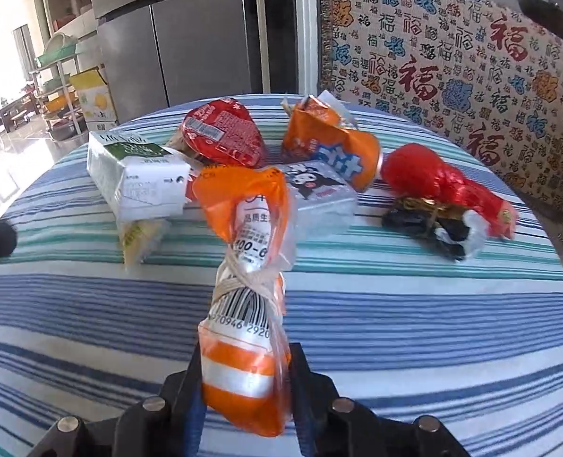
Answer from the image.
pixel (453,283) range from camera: 17.9 centimetres
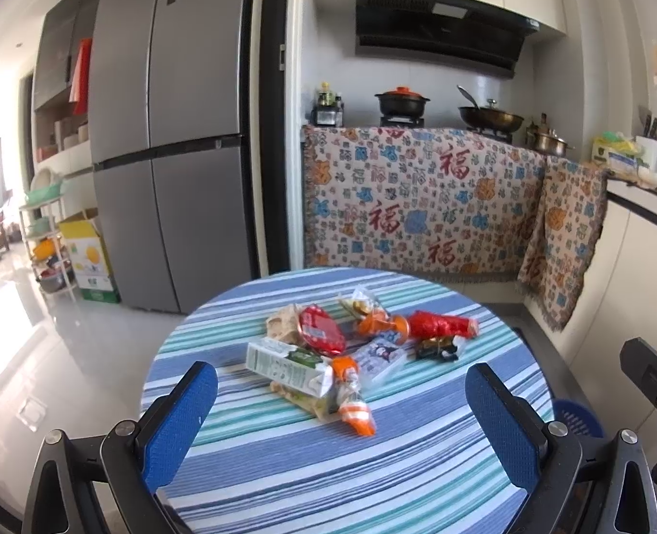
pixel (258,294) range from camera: 59.8 centimetres
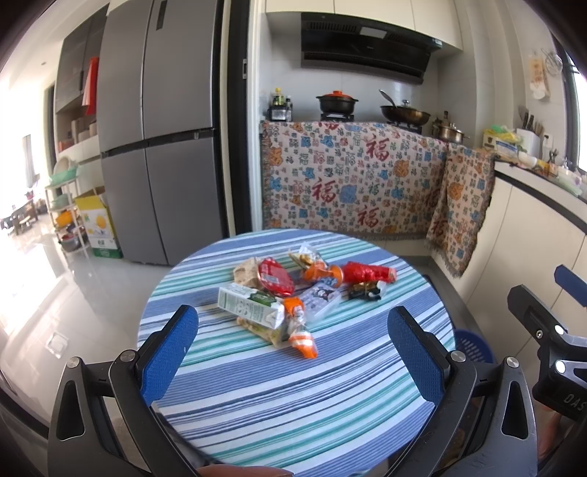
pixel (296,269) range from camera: 52.9 centimetres
